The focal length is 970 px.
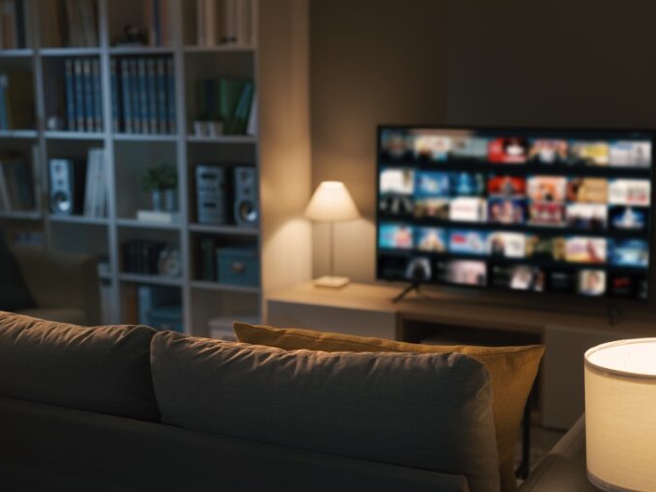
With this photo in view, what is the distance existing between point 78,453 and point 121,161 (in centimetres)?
321

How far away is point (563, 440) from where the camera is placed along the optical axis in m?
2.12

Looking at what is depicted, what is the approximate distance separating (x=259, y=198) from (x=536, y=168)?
4.28 ft

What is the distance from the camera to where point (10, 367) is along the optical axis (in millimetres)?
2190

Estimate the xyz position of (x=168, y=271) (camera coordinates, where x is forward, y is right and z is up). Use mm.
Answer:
(5021, -830, -132)

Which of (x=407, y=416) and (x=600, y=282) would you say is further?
(x=600, y=282)

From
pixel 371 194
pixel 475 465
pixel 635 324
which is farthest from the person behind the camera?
pixel 371 194

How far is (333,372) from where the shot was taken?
6.07 ft

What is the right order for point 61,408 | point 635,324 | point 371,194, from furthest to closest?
point 371,194
point 635,324
point 61,408

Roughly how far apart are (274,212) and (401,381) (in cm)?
299

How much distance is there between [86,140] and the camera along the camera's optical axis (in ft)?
17.8

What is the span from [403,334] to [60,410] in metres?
2.44

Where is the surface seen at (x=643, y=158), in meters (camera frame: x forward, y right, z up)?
(3.95, 1.29, 0.36)

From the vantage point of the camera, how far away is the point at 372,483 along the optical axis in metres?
1.73

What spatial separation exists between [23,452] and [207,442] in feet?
1.59

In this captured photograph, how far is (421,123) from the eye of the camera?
15.1 ft

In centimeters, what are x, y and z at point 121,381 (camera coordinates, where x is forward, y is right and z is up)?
(208, -45, -29)

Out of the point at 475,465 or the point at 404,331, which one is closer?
the point at 475,465

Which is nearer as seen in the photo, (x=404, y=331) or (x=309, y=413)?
(x=309, y=413)

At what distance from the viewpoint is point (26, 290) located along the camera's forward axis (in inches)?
178

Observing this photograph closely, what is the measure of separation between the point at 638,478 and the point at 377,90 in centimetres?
324

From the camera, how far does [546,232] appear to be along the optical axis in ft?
13.7

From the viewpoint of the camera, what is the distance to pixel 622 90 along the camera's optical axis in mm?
4171
